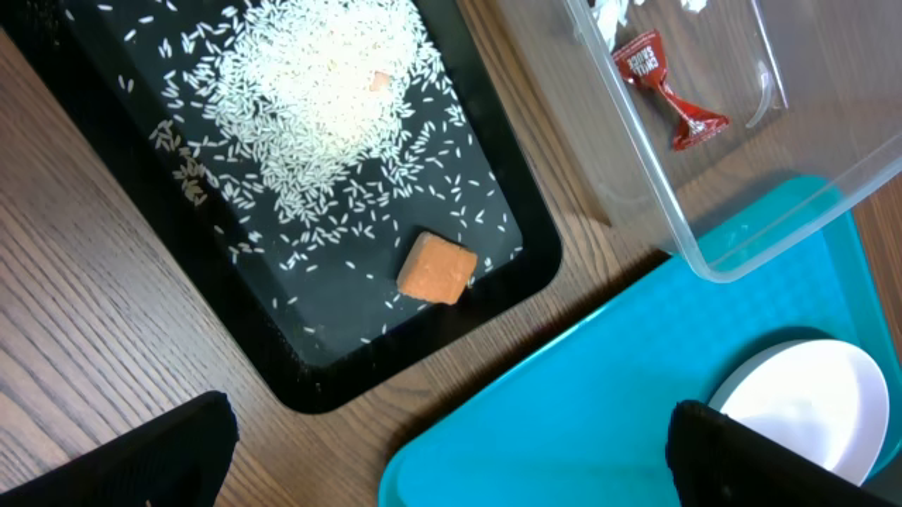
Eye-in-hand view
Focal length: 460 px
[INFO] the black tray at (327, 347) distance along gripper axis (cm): 16.6
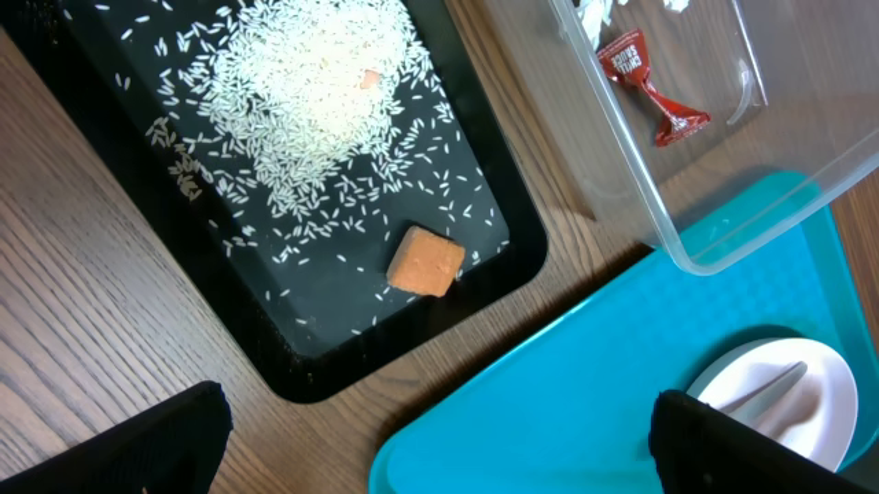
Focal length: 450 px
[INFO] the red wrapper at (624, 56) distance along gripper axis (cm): 23.2
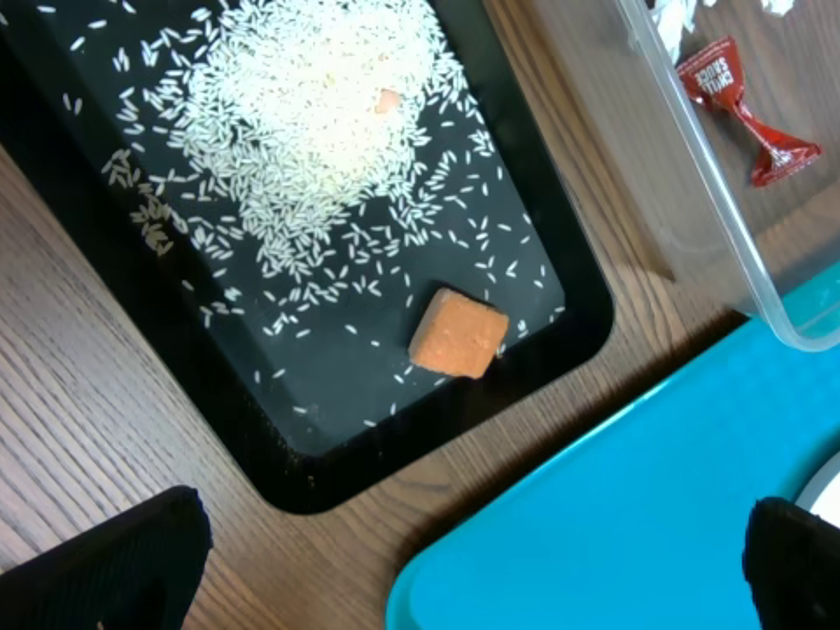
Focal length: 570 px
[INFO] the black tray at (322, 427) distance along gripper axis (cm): 16.7
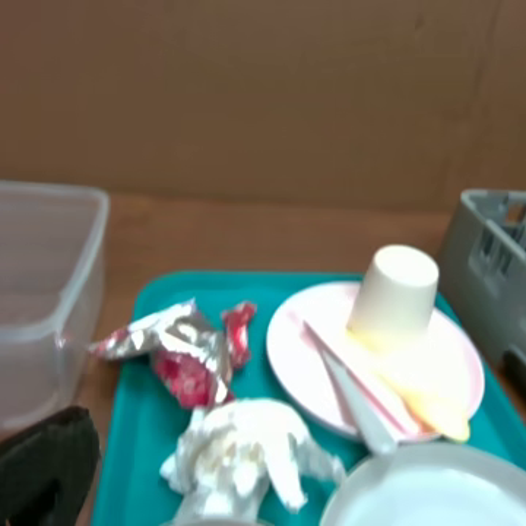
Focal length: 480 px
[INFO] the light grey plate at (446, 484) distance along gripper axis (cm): 15.4
